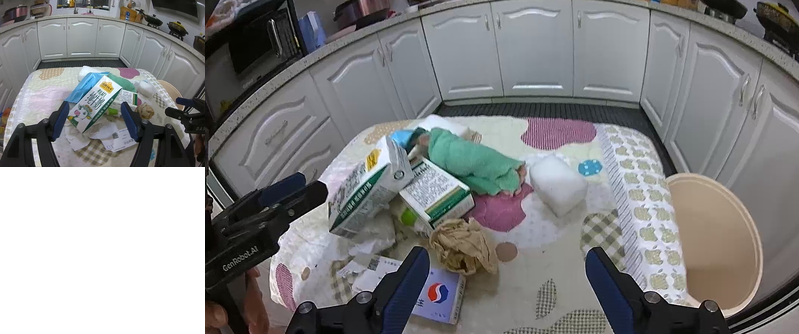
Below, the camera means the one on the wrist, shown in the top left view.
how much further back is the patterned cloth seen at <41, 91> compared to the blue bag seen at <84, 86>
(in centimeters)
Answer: Behind the blue bag seen at <84, 86>, at a greater camera distance, sits the patterned cloth seen at <41, 91>, by 3.7 centimetres.
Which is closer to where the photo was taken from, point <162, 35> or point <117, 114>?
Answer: Checking point <162, 35> against point <117, 114>, the one with less depth is point <117, 114>.
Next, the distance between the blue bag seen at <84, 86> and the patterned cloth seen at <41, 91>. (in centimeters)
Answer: distance from the blue bag seen at <84, 86> to the patterned cloth seen at <41, 91> is roughly 15.8 centimetres
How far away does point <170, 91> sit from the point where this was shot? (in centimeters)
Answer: The distance from the camera to point <170, 91> is 51.8 centimetres.
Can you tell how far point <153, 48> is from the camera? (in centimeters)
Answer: The estimated depth of point <153, 48> from the camera is 85.1 centimetres.
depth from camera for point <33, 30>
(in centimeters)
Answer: The estimated depth of point <33, 30> from the camera is 78.0 centimetres.
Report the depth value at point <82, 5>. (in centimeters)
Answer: The range from the camera to point <82, 5> is 133.0 centimetres.
